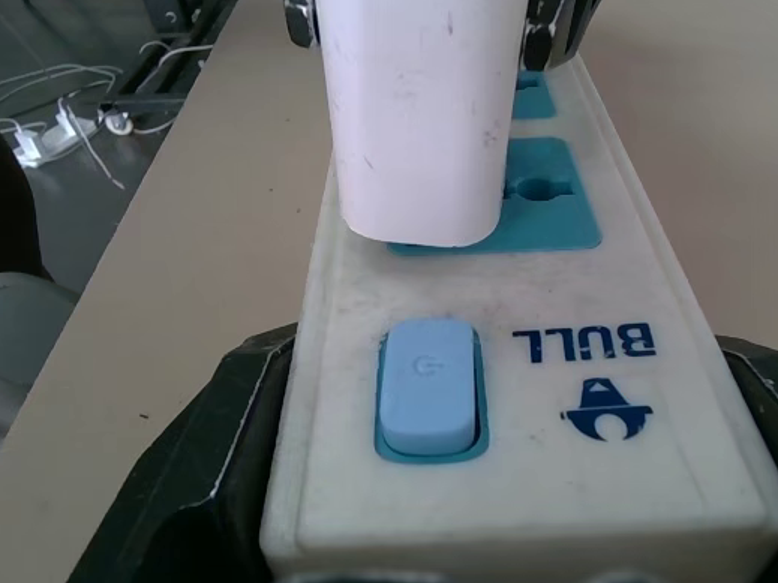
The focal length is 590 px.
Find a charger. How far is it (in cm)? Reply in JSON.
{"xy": [423, 74], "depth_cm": 6.6}
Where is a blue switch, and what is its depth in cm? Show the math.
Position in the image: (427, 382)
Edges: (428, 318), (428, 457)
Size in pixels = 457 - 318 = 139 px
Physical size ~ 1.7 cm
Depth = focal length * physical size / size in pixels = 590 * 1.7 / 139 = 7.2 cm
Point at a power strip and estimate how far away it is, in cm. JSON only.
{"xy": [573, 433], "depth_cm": 6.8}
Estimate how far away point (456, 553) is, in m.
0.061
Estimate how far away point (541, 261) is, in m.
0.086
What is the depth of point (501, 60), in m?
0.068
